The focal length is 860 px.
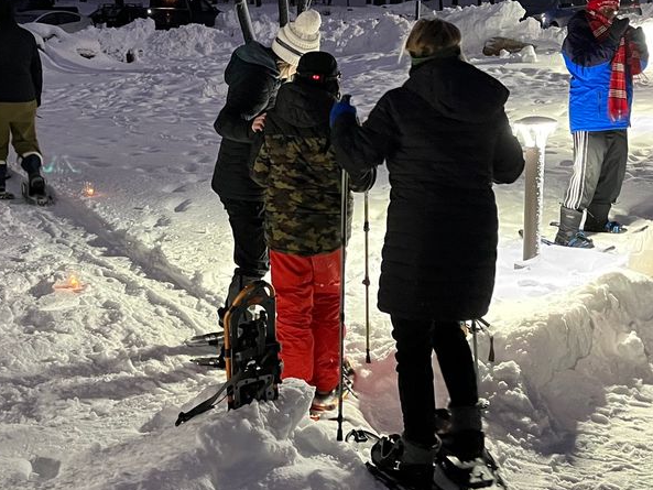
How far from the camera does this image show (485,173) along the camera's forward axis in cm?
356

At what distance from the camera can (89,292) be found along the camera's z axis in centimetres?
620

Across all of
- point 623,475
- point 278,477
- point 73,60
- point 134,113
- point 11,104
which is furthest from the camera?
point 73,60

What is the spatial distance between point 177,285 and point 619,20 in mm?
4012

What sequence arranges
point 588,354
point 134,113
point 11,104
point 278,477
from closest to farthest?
point 278,477 < point 588,354 < point 11,104 < point 134,113

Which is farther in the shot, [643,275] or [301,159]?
[643,275]

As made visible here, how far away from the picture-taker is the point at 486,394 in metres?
4.64

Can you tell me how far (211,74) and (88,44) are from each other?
13.7 feet

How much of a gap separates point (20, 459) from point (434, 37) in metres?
2.58

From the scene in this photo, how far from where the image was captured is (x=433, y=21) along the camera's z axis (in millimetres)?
3526

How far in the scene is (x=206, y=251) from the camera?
715cm

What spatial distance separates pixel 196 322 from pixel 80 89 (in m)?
11.9

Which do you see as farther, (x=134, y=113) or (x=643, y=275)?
(x=134, y=113)

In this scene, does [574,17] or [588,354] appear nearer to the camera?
[588,354]

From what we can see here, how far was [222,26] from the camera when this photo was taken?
25.8 metres

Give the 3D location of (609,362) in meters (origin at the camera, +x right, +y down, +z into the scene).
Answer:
(1.62, 0.66, 5.14)

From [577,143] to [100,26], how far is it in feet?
66.9

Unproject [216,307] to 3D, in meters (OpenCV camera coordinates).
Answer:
(-0.78, 0.43, 6.13)

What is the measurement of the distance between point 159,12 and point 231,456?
24.7 metres

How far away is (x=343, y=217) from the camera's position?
4.35m

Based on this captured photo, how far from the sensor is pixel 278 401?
389cm

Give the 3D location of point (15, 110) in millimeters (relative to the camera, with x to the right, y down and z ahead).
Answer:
(-3127, -1350, 8440)

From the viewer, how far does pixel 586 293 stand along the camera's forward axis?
17.9 feet
